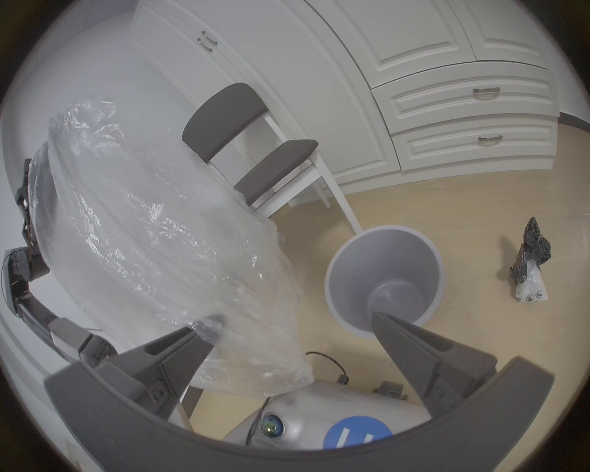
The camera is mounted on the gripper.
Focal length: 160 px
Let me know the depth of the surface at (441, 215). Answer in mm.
455 millimetres
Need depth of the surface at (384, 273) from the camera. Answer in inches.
16.3 inches
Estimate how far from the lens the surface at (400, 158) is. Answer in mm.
557 millimetres
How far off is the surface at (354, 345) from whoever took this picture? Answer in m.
0.402 metres
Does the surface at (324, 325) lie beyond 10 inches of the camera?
yes
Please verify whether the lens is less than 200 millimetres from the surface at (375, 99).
no
